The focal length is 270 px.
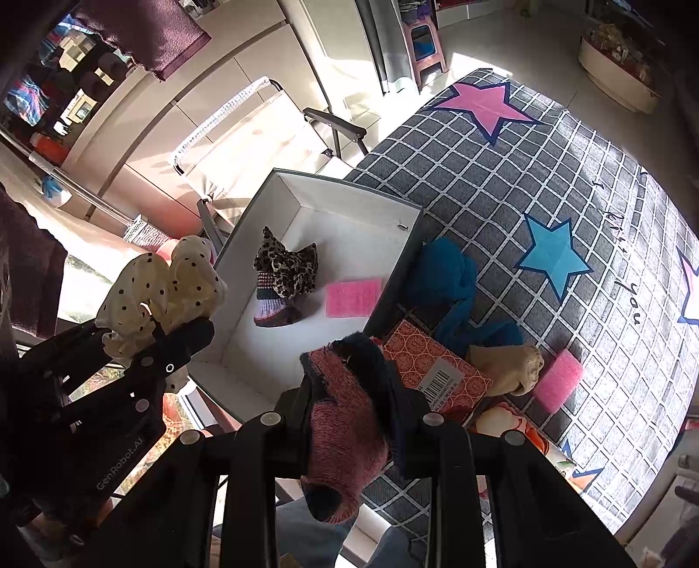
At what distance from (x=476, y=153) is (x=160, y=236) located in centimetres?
113.0

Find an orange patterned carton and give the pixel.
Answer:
[437, 372]

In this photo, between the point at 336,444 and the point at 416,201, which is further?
the point at 416,201

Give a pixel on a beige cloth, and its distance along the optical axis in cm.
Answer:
(507, 367), 22.1 cm

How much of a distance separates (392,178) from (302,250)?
0.17 metres

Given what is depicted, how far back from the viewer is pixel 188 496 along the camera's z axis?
0.04 meters

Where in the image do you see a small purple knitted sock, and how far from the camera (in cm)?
(275, 313), 31.4 cm

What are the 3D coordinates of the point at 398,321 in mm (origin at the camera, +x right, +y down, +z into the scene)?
(57, 28, 329)

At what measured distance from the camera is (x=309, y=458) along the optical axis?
70 mm

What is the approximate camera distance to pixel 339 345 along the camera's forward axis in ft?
0.34

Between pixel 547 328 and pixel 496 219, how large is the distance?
0.531 feet

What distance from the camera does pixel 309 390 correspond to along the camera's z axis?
9.2 cm

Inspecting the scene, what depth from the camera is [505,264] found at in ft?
1.02

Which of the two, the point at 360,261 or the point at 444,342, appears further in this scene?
the point at 360,261

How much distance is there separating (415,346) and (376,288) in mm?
158

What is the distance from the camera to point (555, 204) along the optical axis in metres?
0.31

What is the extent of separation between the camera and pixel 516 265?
0.31m

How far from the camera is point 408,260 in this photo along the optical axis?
28.0cm

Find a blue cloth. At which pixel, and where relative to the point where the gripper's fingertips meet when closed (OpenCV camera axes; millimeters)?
[446,280], offset (98, -56, 142)

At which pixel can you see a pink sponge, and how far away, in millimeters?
[353,297], 329 millimeters

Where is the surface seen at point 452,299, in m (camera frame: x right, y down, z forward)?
(0.109, 0.002, 0.280)

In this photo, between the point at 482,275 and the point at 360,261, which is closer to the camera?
the point at 482,275

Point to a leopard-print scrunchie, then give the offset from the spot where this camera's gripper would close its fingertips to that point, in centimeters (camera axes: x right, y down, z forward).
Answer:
[286,267], offset (-7.8, -7.3, 18.1)
